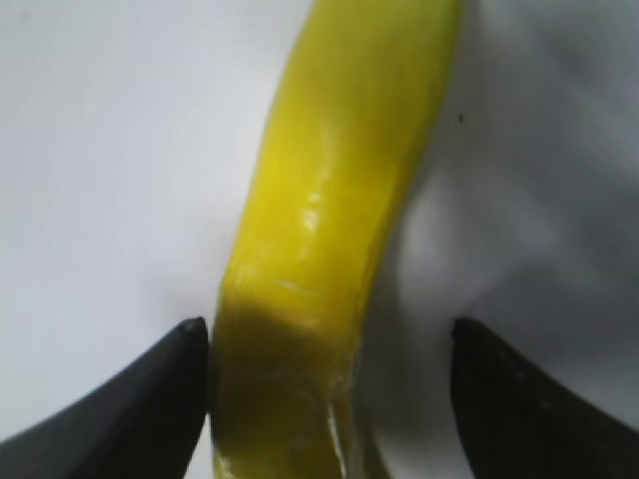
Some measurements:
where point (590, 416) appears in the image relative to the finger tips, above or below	below
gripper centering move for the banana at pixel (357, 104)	0.5 cm to the right, 6.2 cm up
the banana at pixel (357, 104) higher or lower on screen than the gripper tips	higher
